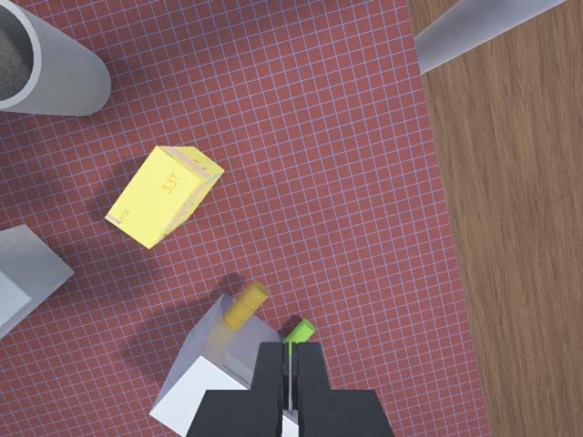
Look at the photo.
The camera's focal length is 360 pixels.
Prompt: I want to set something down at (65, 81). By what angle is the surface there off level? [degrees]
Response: 88 degrees

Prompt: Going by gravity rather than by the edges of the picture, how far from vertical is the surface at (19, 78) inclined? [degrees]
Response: 3 degrees

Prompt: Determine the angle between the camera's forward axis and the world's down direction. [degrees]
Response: 11 degrees

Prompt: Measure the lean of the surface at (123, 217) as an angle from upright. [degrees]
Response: 90 degrees

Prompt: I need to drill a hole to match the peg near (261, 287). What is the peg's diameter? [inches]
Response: 0.7 inches

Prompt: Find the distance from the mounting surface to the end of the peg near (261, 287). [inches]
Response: 1.6 inches

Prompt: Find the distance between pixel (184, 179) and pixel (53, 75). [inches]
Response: 4.1 inches

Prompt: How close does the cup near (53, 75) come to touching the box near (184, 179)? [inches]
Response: 3.0 inches

